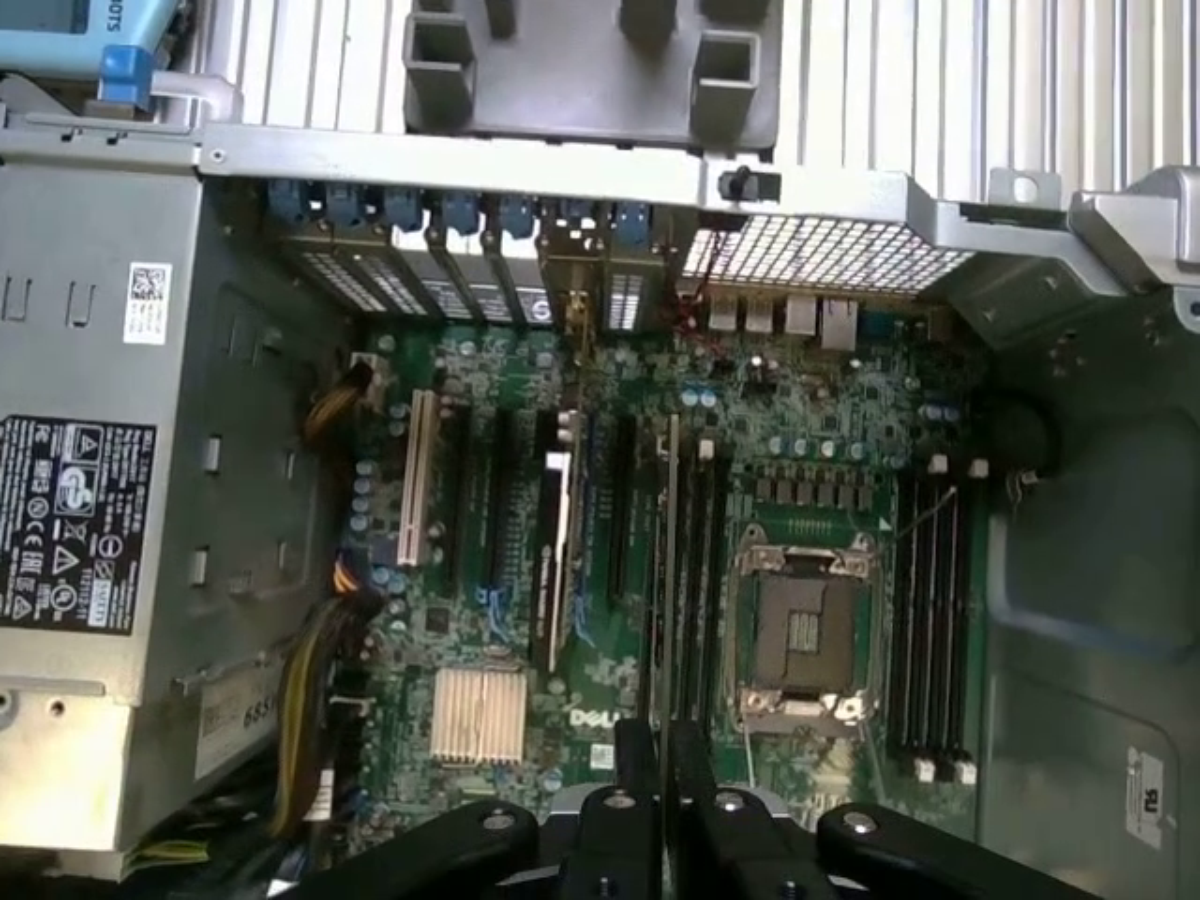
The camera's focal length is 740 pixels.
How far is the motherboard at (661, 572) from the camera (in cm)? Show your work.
Physical span ≈ 30.6 cm
Endpoints: (370, 578), (984, 567)
Span in the image = √((984 - 370)² + (578 - 567)²) = 614 px
Depth = focal length × physical span / span in the image = 740 × 30.6 / 614 = 36.9 cm
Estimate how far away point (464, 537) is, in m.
0.365
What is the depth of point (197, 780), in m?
0.262
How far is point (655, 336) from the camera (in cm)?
37.9
